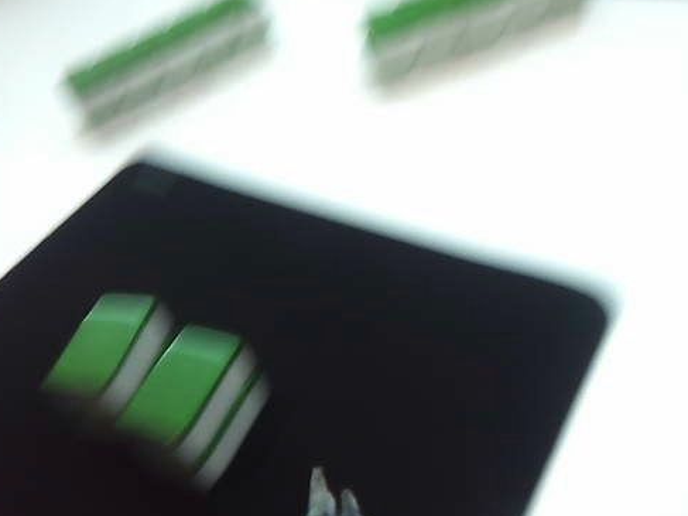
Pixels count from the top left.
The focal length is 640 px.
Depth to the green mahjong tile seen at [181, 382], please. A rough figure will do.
278 millimeters or so.
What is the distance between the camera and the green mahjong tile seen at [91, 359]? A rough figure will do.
Estimated at 297 millimeters.
